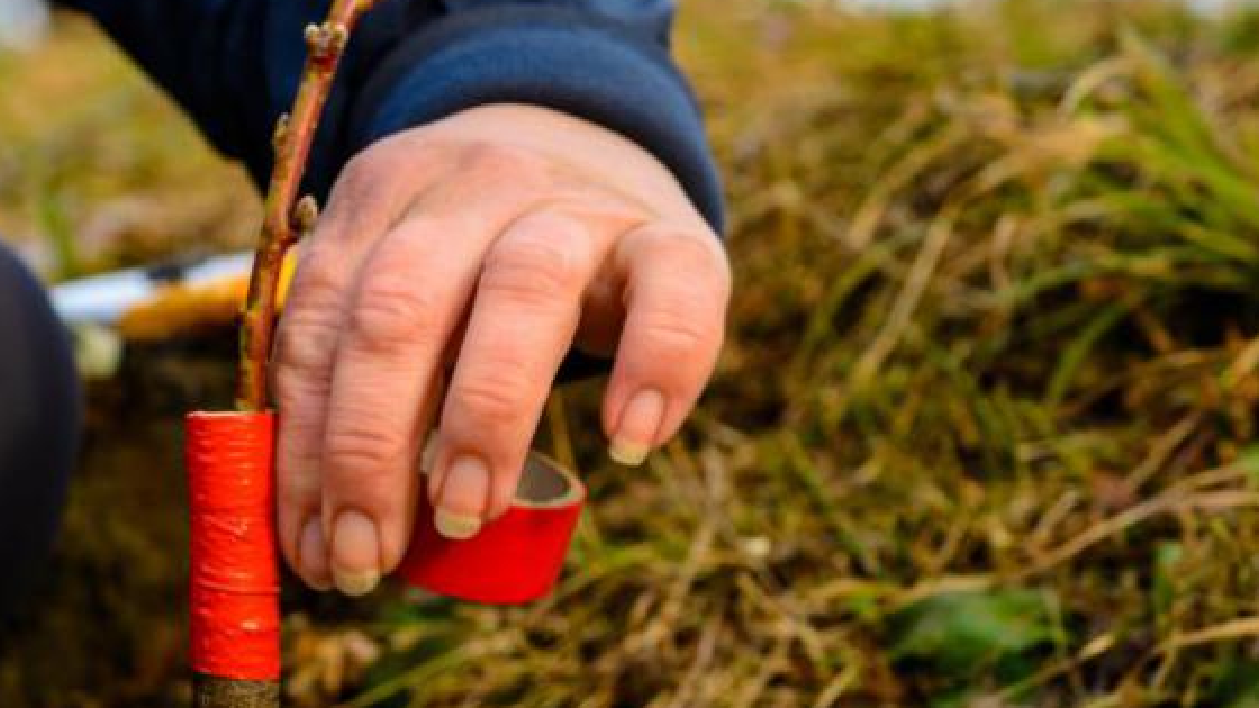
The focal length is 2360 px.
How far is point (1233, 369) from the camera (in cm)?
70.1
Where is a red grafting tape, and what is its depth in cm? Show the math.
Location: (232, 545)
Endpoints: (228, 414), (237, 677)
Apparent span = sqrt((237 - 228)**2 + (677 - 414)**2) = 263 px
Actual span ~ 5.1 cm
Depth = focal length * actual span / apparent span = 2360 * 5.1 / 263 = 45.8 cm
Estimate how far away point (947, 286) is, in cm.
81.6
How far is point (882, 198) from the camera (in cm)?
87.0
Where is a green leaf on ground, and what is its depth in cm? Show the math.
Location: (972, 641)
Endpoints: (893, 661), (1057, 621)
Apparent span = sqrt((1057 - 893)**2 + (661 - 621)**2) = 169 px
Actual span ~ 4.6 cm
Depth = focal length * actual span / apparent span = 2360 * 4.6 / 169 = 64.2 cm
